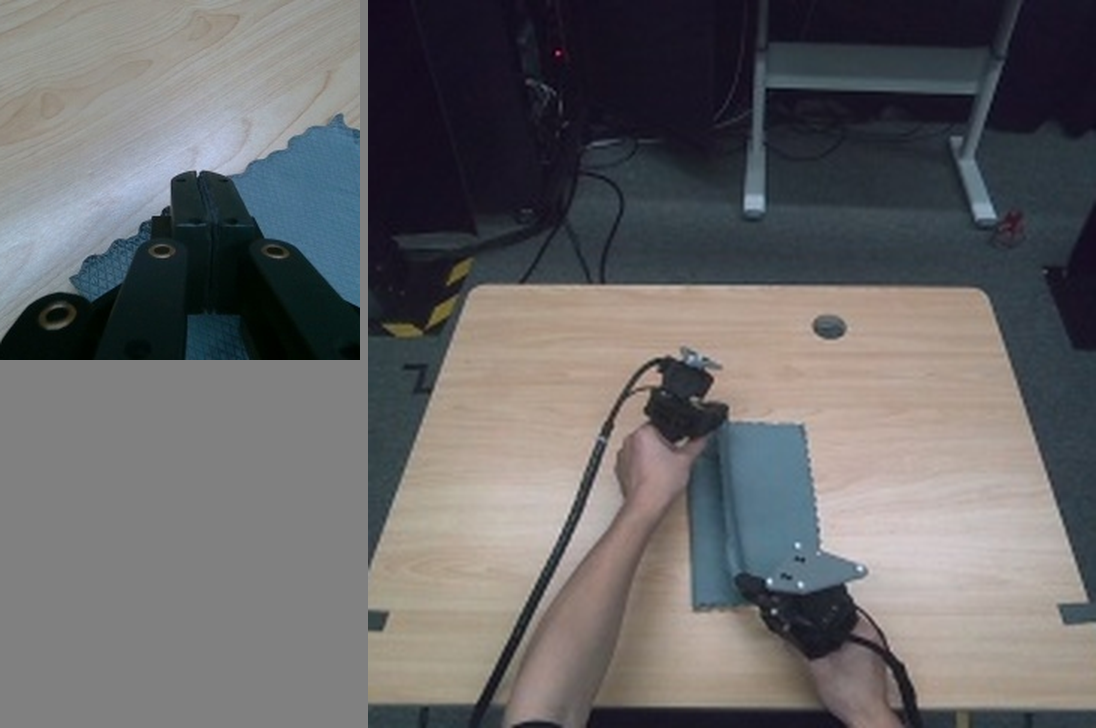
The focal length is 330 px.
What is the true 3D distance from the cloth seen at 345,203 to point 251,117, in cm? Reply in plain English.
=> The distance from the cloth seen at 345,203 to point 251,117 is 6.1 centimetres.
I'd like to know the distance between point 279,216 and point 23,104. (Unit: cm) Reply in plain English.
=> Point 23,104 lies at a distance from point 279,216 of about 13.2 centimetres.
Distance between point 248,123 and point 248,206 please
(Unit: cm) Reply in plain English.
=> distance from point 248,123 to point 248,206 is roughly 4.5 centimetres
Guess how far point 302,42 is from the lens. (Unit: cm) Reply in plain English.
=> The camera depth at point 302,42 is 19.9 centimetres.
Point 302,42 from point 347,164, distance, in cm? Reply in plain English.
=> Point 302,42 and point 347,164 sit about 8.3 centimetres from each other.
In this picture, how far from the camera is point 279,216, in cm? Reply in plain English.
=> Point 279,216 lies at roughly 14.9 centimetres from the camera.
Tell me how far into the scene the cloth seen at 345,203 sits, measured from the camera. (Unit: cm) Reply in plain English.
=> From the look of it, the cloth seen at 345,203 is 15.6 centimetres from the camera.
